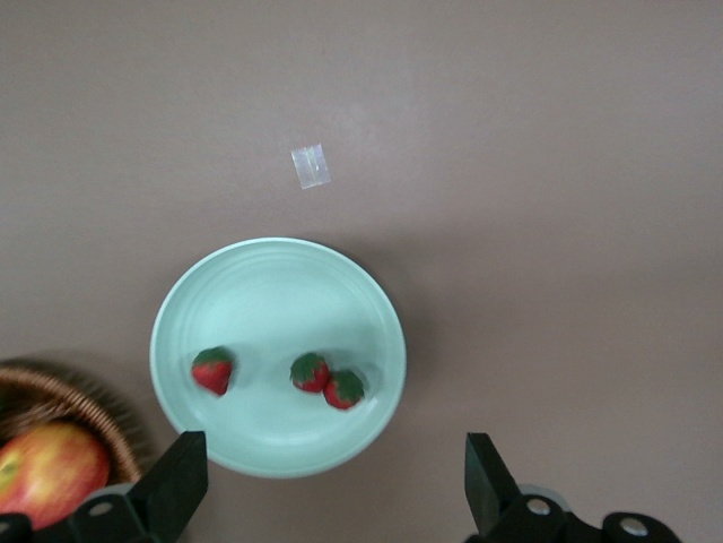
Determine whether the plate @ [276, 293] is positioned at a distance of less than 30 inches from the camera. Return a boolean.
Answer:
True
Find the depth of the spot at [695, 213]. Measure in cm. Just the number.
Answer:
36.3
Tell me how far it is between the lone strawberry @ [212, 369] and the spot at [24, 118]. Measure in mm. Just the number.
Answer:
234
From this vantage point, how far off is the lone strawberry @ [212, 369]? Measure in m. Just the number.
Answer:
0.338
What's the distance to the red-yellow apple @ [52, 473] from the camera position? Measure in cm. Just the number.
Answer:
30.4
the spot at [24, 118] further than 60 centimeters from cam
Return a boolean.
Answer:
False
